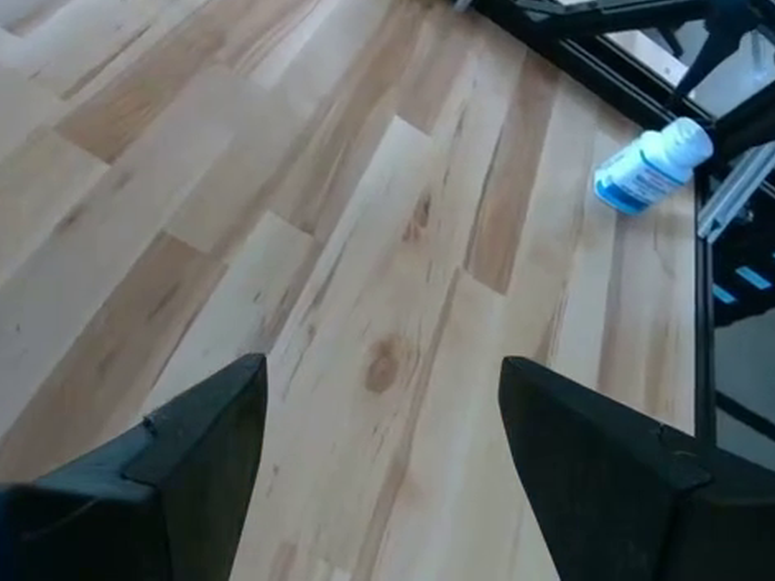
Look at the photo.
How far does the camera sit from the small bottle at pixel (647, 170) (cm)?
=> 44.1
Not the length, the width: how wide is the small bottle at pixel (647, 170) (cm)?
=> 5.3
